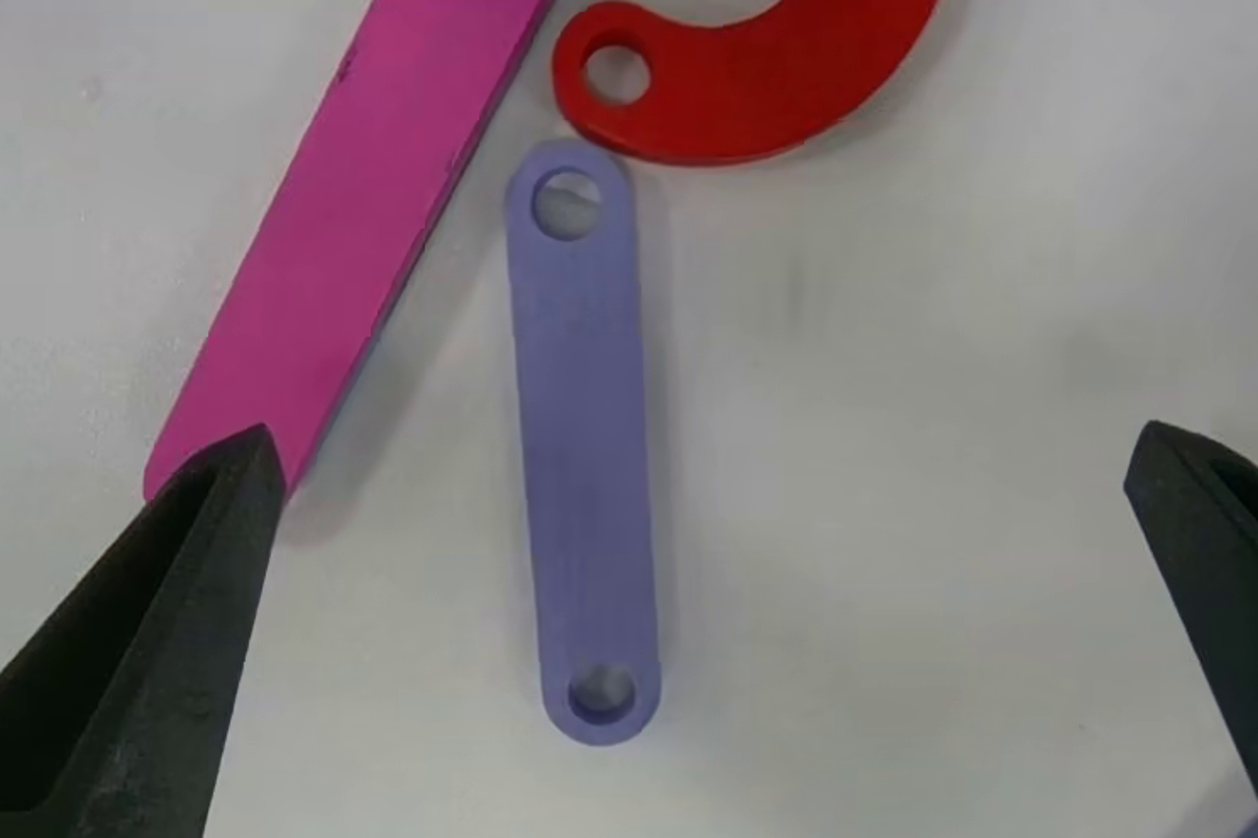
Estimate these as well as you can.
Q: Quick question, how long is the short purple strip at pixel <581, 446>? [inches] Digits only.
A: 4
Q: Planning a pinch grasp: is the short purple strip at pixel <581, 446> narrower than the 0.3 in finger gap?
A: No.
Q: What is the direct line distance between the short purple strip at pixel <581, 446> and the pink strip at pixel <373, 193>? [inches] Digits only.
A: 2
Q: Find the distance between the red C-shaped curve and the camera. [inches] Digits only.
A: 6
